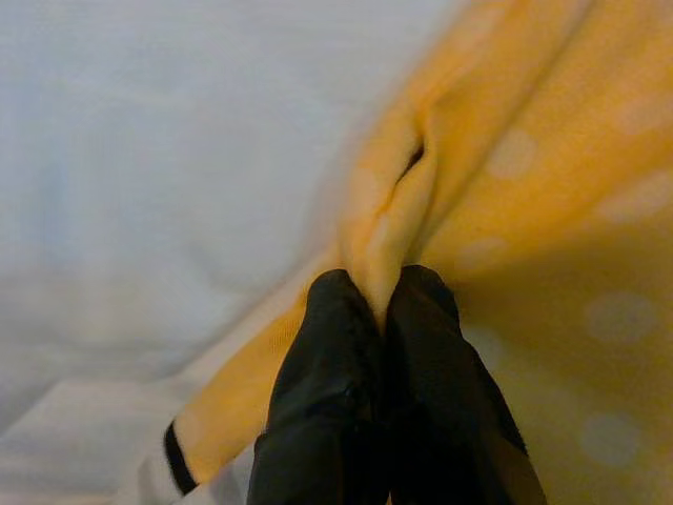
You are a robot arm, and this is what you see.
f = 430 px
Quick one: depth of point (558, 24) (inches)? 3.2 inches from the camera.
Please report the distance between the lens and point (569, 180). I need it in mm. Around 84 millimeters.
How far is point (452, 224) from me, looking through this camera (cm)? It's 8.8 centimeters away.
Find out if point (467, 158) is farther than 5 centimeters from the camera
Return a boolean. true
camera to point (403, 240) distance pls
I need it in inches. That's 3.1 inches.
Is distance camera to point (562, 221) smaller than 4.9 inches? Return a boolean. true
